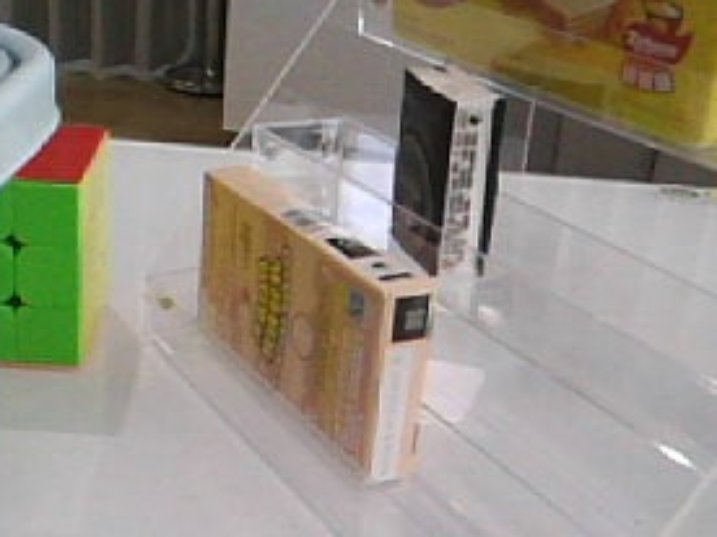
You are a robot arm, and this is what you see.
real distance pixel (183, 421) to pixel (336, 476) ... 7.5 centimetres
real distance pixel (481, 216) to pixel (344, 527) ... 13.4 centimetres
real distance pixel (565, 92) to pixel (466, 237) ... 6.7 centimetres
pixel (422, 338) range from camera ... 48.7 centimetres
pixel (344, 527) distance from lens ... 47.9 centimetres
